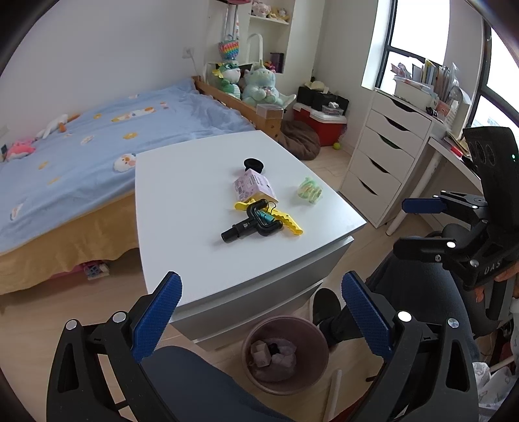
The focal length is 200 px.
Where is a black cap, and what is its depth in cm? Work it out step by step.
Position in the image: (254, 164)
Opposite edges: (243, 163), (263, 167)
Size in the image = sqrt((263 - 243)**2 + (167 - 163)**2) = 20 px
True size ~ 3.8 cm
Distance = focal length * true size / size in the image = 200 * 3.8 / 20 = 38.0 cm
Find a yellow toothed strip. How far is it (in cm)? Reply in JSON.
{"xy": [287, 222], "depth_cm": 28.3}
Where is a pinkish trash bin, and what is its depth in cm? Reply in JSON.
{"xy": [285, 354], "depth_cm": 52.2}
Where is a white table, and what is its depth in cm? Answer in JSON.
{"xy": [182, 208], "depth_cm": 29.0}
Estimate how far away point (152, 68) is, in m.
0.962
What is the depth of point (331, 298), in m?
0.669
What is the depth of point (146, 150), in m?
0.502
